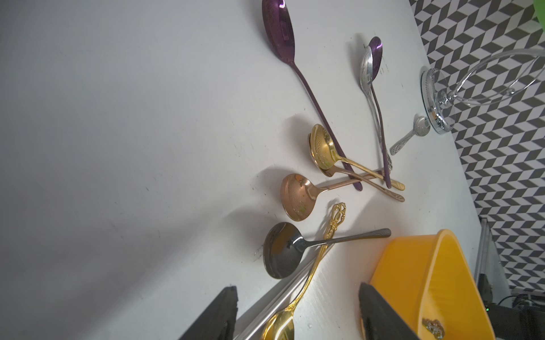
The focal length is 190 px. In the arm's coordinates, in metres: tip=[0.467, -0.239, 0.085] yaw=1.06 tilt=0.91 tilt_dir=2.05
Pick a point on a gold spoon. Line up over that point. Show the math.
Gold spoon: pixel (320, 138)
Spot straight below the gripper: (240, 269)
Offset right in the picture: about 0.073 m
Offset up in the picture: about 0.113 m
Picture right, in the arm's axes = (cos(yaw), sin(yaw)) = (cos(1.06), sin(1.06)) = (0.489, 0.872)
Picture up, in the arm's axes = (-sin(yaw), cos(yaw)) = (-0.872, 0.489)
Move = offset right * picture right + offset up * picture up = 0.073 * (0.489, 0.872) + 0.113 * (-0.872, 0.489) = (-0.063, 0.119) m
New position = tip + move = (0.467, -0.239) + (-0.063, 0.119) = (0.404, -0.120) m
Distance to move = sqrt((-0.063)^2 + 0.119^2) = 0.135 m
Lined up before the move (within 0.02 m)? 0.135 >= 0.02, so no
